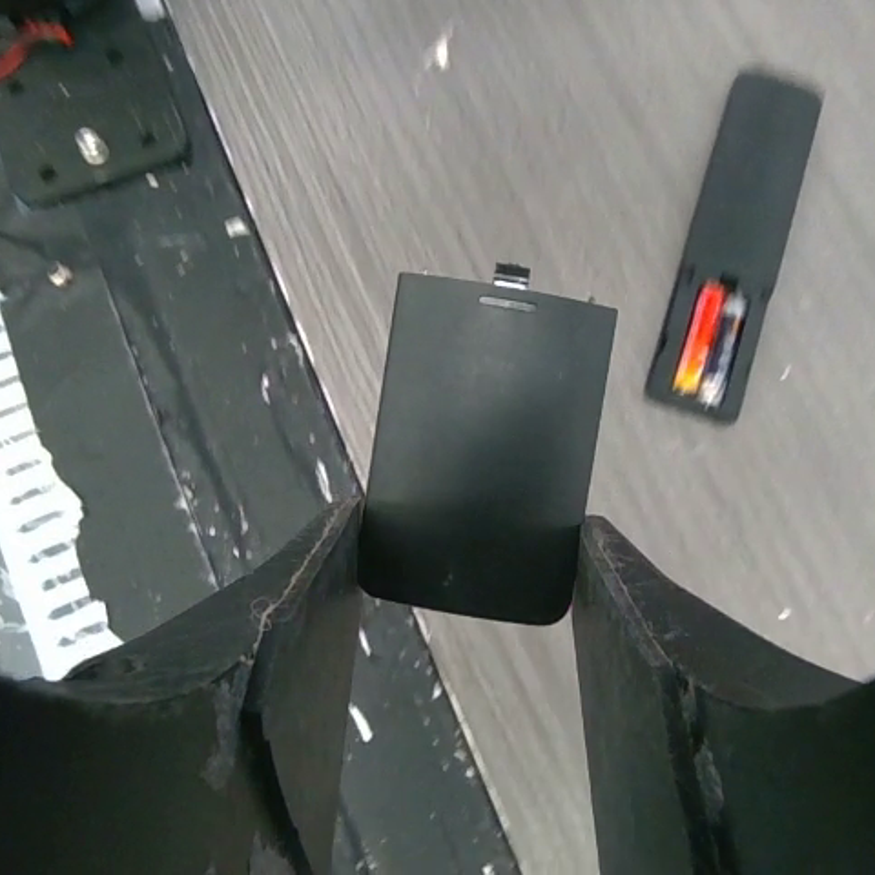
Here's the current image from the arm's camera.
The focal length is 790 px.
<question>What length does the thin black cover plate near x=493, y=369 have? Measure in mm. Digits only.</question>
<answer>55</answer>
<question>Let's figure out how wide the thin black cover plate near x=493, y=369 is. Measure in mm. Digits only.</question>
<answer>37</answer>
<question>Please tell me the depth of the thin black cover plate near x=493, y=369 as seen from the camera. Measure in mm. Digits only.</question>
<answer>132</answer>
